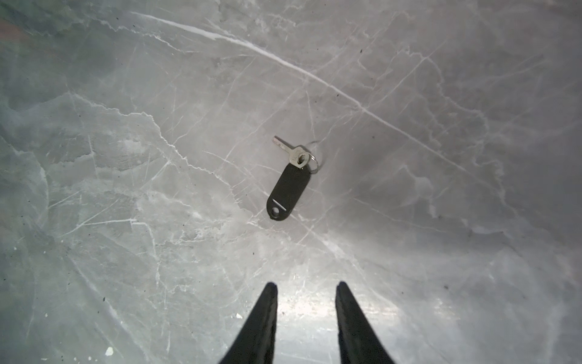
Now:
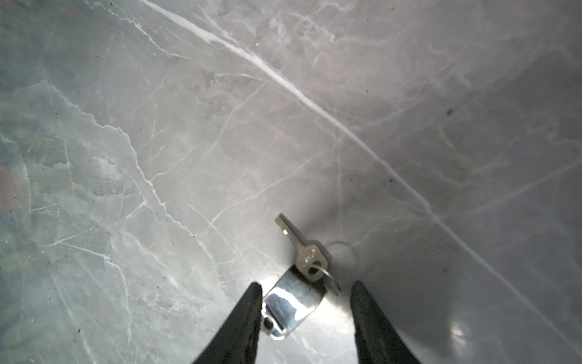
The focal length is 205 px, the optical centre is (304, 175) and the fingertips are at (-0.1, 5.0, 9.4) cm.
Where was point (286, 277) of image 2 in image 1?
[284, 174]
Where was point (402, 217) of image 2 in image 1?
[347, 114]
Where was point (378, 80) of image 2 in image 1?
[322, 42]
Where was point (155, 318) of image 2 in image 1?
[182, 252]
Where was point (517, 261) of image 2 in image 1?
[406, 119]
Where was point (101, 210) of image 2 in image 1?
[127, 181]
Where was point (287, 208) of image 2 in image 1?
[278, 131]
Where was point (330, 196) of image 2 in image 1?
[305, 115]
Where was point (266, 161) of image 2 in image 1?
[261, 105]
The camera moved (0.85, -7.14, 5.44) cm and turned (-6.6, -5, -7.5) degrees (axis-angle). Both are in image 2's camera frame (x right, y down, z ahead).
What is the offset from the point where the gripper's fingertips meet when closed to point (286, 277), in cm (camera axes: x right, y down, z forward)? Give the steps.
In image 1: (284, 174)
Lens distortion: small
Without the rotation = (284, 174) rotated by (6.6, 5, 7.5) degrees = (304, 149)
Parallax in y = 149 − 277 = -128 px
Pixels from centre = 149 − 175 = -26 px
Depth = (focal length × move down − pixels from centre × move ahead) / parallax = (205 × (-7.14) − (-26) × 5.44) / (-128) = (-1463.7 − (-141.44)) / (-128) = -1322.26 / (-128) = 10.3 cm
Right of the camera ≈ -0.9 cm
Down from the camera ≈ 4.8 cm
Offset = (right, down, depth) − fingertips = (-0.9, 4.8, 10.3) − (-0.1, 5.0, 9.4) = (-0.8, -0.2, 0.9) cm
Between the fingers? maybe
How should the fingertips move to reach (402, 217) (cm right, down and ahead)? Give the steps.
In image 1: (347, 114)
Lens distortion: small, but non-square pixels can throw off triangulation
Depth ≈ 8.9 cm
Right of the camera = (x − centre x) × depth / focal length = (402 − 304) × 8.9 / 205 = 4.3 cm
Down from the camera = (y − centre y) × depth / focal length = (217 − 175) × 8.9 / 205 = 1.8 cm
Offset = (right, down, depth) − fingertips = (4.3, 1.8, 8.9) − (-0.1, 5.0, 9.4) = (4.4, -3.2, -0.5) cm
Between the fingers? no
